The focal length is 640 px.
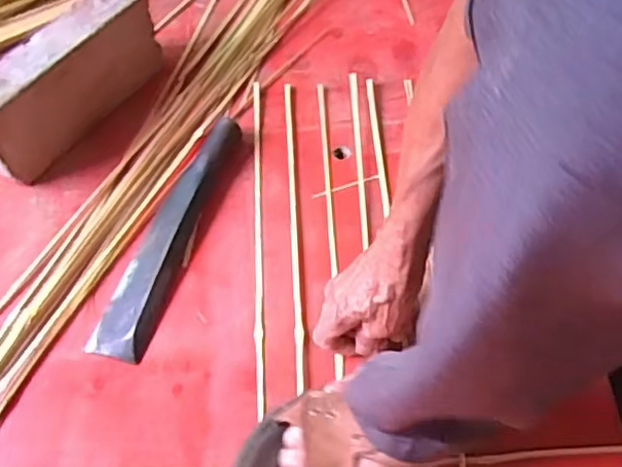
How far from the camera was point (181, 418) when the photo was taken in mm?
565

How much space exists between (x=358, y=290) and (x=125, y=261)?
246mm

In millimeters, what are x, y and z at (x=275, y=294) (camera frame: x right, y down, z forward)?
(-36, 61, 636)

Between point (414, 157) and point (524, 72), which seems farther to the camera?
point (414, 157)

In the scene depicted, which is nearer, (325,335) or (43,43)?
(325,335)

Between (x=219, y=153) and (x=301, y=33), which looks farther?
(x=301, y=33)

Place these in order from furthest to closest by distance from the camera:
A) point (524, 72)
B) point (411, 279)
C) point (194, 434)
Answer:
1. point (194, 434)
2. point (411, 279)
3. point (524, 72)

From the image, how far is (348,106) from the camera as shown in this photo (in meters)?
0.742

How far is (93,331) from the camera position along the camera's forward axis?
1.971 feet

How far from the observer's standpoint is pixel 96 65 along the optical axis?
2.157ft

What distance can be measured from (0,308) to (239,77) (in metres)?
0.358

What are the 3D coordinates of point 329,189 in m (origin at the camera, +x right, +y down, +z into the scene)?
(0.020, -0.047, 0.679)

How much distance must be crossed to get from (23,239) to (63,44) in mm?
202

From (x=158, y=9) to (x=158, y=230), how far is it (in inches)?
13.90

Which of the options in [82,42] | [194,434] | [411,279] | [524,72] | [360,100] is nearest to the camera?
[524,72]

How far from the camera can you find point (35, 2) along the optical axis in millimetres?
789

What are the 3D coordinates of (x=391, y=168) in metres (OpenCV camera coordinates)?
(0.088, -0.072, 0.697)

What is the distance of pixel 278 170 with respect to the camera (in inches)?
27.54

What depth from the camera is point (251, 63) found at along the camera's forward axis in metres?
0.753

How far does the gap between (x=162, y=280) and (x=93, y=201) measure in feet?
0.420

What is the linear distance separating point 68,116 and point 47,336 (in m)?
0.225

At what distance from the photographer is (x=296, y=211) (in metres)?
0.674

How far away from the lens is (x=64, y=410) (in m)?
0.564
